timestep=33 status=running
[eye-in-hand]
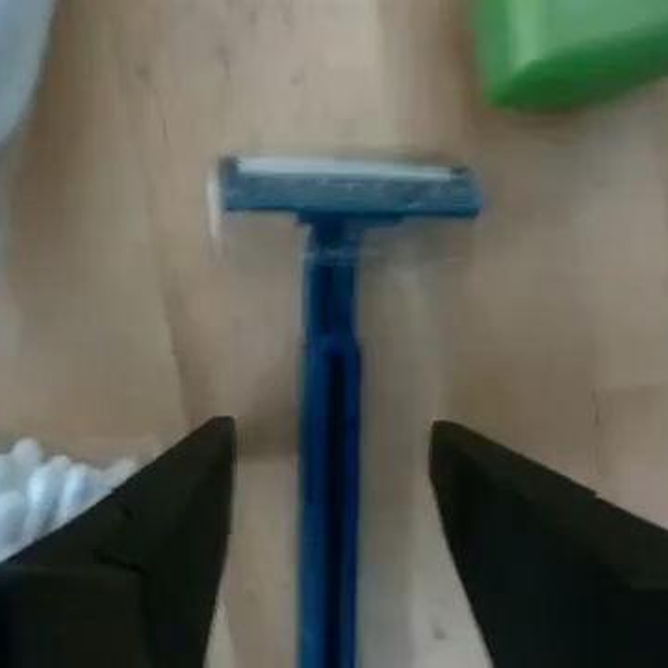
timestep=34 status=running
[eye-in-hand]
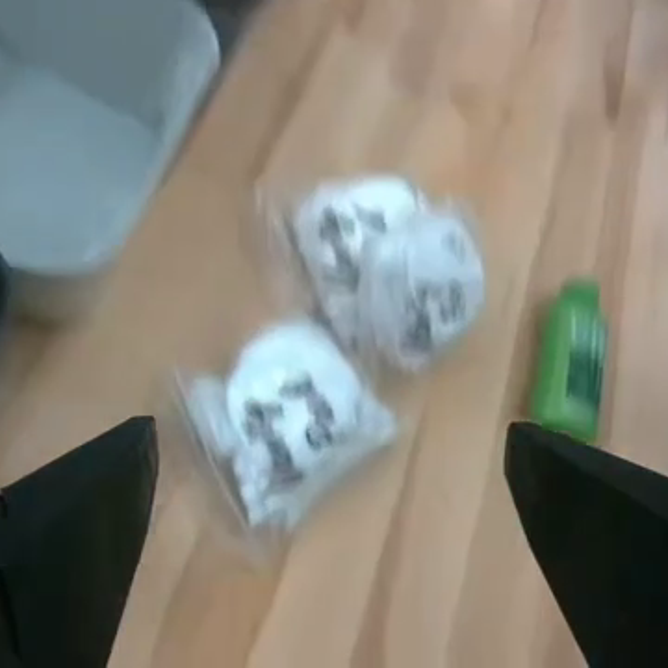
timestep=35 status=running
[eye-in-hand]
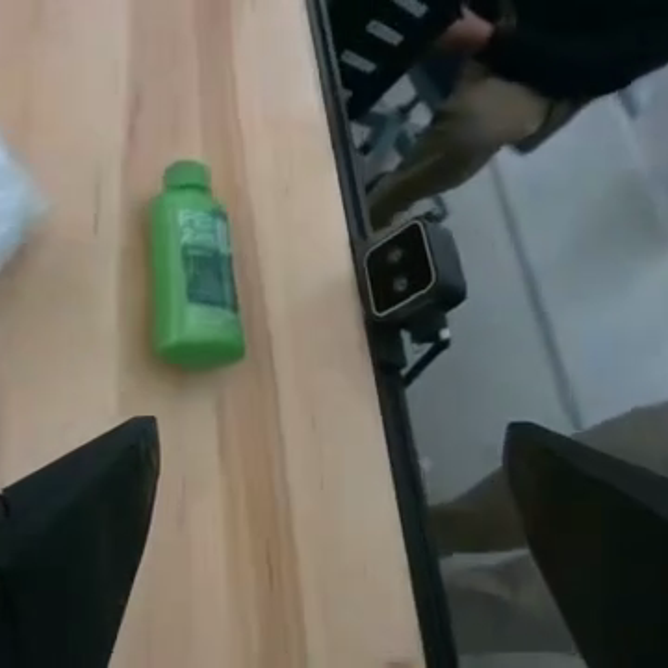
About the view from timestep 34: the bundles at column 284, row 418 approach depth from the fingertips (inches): 5.4
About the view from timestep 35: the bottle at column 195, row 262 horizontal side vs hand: left
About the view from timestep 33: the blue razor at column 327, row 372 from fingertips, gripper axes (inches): left 0.1 / up 0.5 / forward 0.1
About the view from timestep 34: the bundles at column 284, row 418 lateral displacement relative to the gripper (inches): left 0.3
